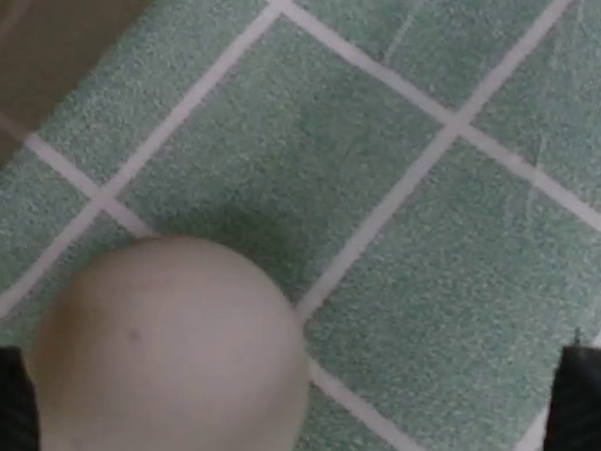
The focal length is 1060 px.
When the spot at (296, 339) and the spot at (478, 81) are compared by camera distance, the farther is the spot at (478, 81).
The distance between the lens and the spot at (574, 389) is 11.0 centimeters.
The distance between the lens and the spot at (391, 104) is 18.3 centimeters.
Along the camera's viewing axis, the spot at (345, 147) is 18.1 centimeters out.
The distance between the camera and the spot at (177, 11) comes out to 19.0 centimeters.
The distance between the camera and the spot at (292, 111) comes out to 18.3 centimeters.
